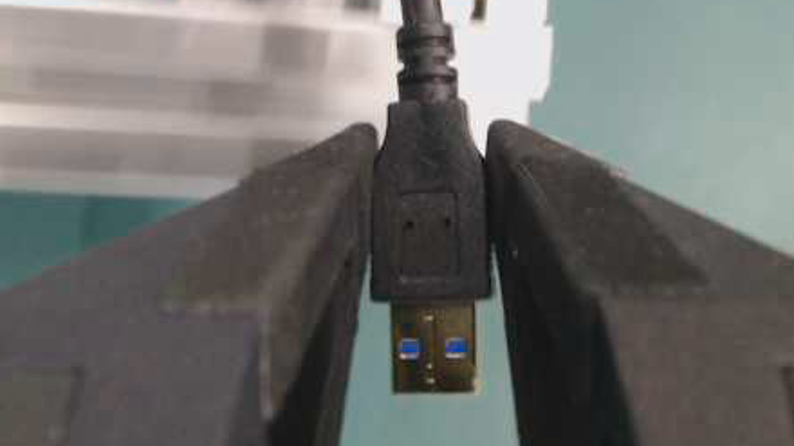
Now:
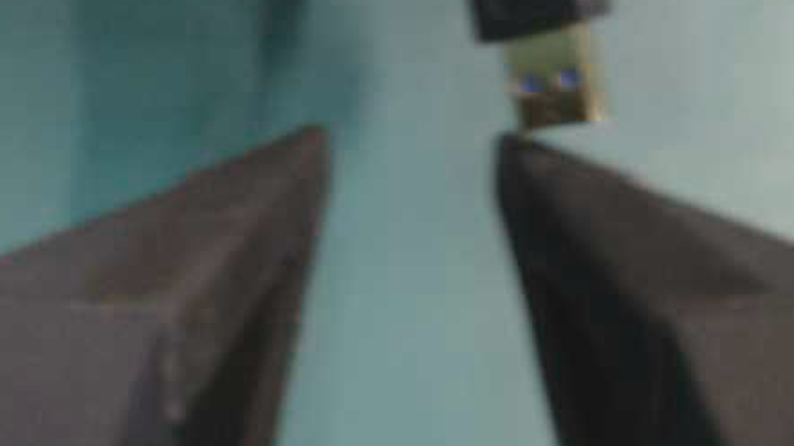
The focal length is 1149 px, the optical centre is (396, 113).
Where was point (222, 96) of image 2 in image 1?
hidden
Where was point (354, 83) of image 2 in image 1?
hidden
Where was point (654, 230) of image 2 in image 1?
on the gripper
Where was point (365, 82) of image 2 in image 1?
hidden
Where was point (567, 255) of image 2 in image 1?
on the gripper
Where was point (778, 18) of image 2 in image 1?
hidden
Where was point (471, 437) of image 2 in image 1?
out of view
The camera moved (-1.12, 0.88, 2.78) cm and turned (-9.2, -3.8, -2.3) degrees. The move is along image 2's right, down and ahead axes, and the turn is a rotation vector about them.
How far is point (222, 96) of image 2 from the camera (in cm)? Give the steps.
Match in image 1: hidden, so can't triangulate
Depth by eye ≈ 16.4 cm
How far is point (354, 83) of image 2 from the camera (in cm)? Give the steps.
Match in image 1: hidden, so can't triangulate
Depth by eye ≈ 16.8 cm
